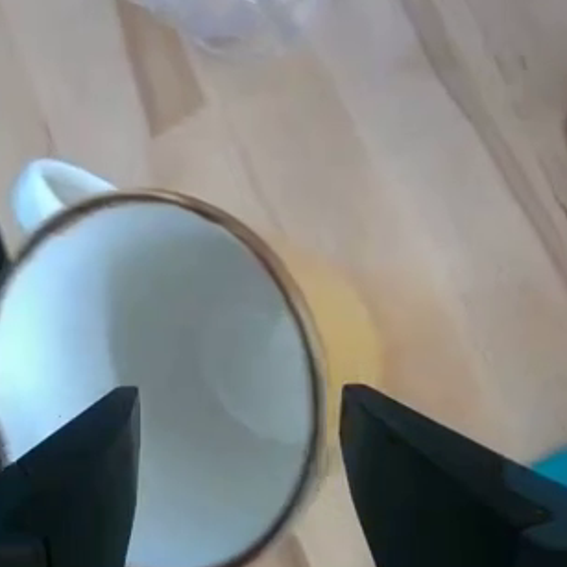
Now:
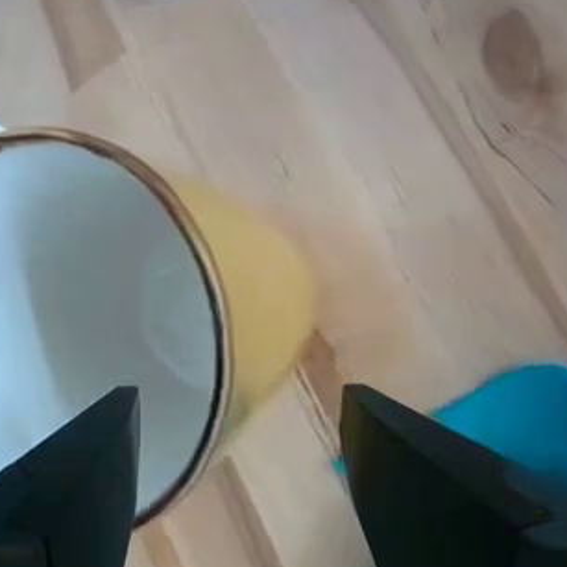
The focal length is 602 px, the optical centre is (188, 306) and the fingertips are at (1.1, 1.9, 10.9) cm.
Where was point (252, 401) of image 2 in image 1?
[328, 466]
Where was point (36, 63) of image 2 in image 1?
[118, 111]
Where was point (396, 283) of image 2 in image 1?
[466, 348]
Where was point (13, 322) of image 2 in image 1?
[96, 362]
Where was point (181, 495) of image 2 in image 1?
[251, 563]
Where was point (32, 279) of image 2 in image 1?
[115, 324]
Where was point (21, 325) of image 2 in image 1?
[102, 366]
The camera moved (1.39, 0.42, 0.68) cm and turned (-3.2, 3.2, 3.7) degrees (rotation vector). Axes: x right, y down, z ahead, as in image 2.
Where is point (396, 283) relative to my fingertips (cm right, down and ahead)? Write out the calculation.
In image 1: (466, 348)
Lens distortion: small
With the camera's turn undone = (466, 348) rotated by (3.2, -3.2, -3.7) degrees = (427, 297)
Disparity in x = 427 - 396 = 31 px
Pixels from centre = 427 - 188 = 239 px
Depth = (focal length × move right - pixels from centre × move ahead) / disparity = (602 × 1.39 - 239 × 0.68) / 31 = (836.78 - 162.52) / 31 = 674.26 / 31 = 21.8 cm
Right of the camera = (x - centre x) × depth / focal length = (396 - 188) × 21.8 / 602 = 7.5 cm
Down from the camera = (y - centre y) × depth / focal length = (283 - 306) × 21.8 / 602 = -0.8 cm
Offset = (right, down, depth) - fingertips = (7.5, -0.8, 21.8) - (1.1, 1.9, 10.9) = (6.4, -2.7, 10.9) cm
If I closed now, would that point be between the fingertips? no
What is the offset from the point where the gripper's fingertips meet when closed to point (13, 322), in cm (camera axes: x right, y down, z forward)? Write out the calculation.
In image 1: (96, 362)
Lens distortion: small
With the camera's turn undone = (96, 362) rotated by (3.2, -3.2, -3.7) degrees = (64, 336)
Disparity in x = 64 - 13 = 51 px
Pixels from centre = 64 - 188 = -124 px
Depth = (focal length × move right - pixels from centre × move ahead) / disparity = (602 × 1.39 - (-124) × 0.68) / 51 = (836.78 - (-84.32)) / 51 = 921.1 / 51 = 18.1 cm
Right of the camera = (x - centre x) × depth / focal length = (13 - 188) × 18.1 / 602 = -5.3 cm
Down from the camera = (y - centre y) × depth / focal length = (322 - 306) × 18.1 / 602 = 0.5 cm
Offset = (right, down, depth) - fingertips = (-5.3, 0.5, 18.1) - (1.1, 1.9, 10.9) = (-6.4, -1.4, 7.2) cm
If I closed now, would that point be between the fingertips? no
